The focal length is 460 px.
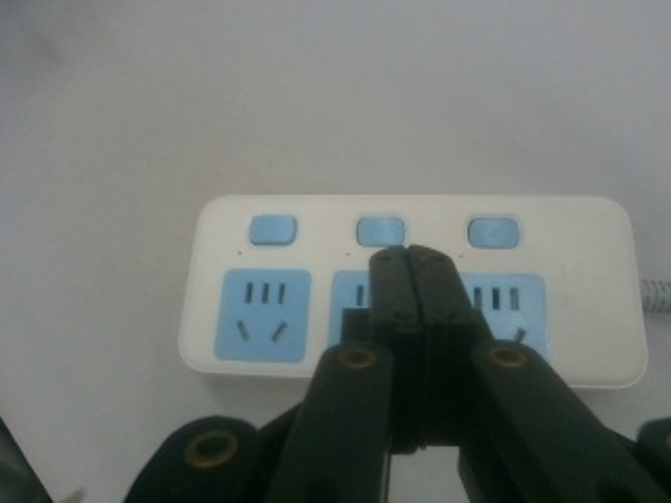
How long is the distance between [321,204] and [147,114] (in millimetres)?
121

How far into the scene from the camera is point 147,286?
21.2 cm

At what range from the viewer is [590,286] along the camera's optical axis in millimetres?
155

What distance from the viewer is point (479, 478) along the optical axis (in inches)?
2.64

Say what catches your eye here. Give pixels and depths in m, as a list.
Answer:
- white power strip (594, 275): 0.155 m

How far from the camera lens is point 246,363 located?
0.545ft

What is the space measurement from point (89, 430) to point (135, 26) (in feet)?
0.69

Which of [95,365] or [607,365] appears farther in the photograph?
[95,365]

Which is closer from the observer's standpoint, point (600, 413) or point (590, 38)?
point (600, 413)

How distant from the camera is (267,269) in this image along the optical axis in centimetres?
17.5

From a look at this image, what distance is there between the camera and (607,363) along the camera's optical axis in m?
0.15

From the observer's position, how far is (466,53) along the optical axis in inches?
8.79

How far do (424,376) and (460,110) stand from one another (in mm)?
168

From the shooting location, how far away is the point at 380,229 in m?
0.17

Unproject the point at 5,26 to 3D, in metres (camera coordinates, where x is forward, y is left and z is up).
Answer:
(0.274, 0.189, 0.130)

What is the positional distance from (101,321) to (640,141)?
10.10 inches

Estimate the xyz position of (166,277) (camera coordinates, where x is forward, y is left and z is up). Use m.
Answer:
(0.212, 0.076, -0.012)
